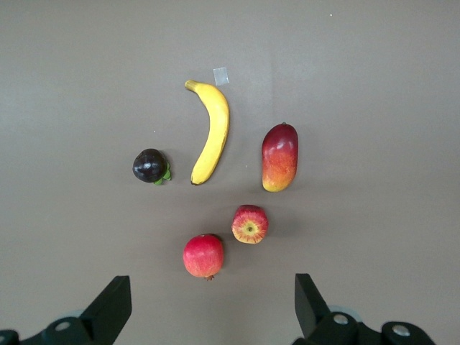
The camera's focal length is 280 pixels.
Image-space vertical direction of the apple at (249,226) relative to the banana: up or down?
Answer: down
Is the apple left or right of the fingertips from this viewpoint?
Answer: right
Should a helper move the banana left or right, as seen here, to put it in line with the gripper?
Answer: right
